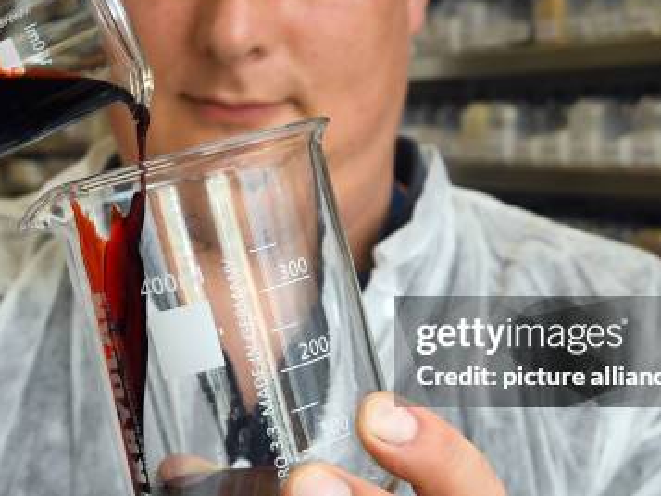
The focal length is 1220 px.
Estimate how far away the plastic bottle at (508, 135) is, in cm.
343.9
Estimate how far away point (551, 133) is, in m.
3.275
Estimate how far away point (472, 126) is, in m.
3.570
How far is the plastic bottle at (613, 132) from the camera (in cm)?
308.6
